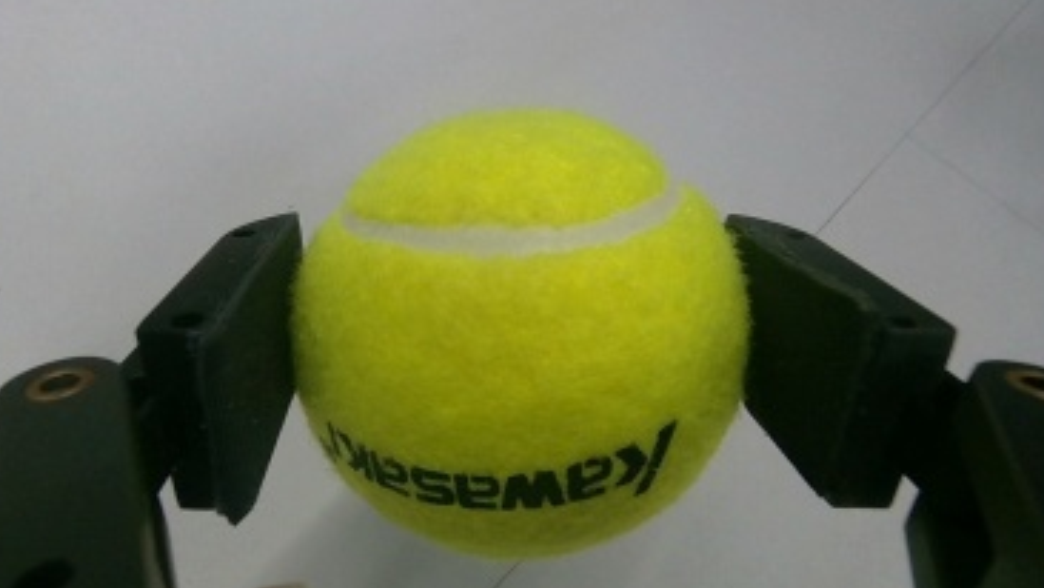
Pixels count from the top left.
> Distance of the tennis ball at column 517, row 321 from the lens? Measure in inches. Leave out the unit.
3
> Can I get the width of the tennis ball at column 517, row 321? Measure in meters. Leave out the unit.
0.07
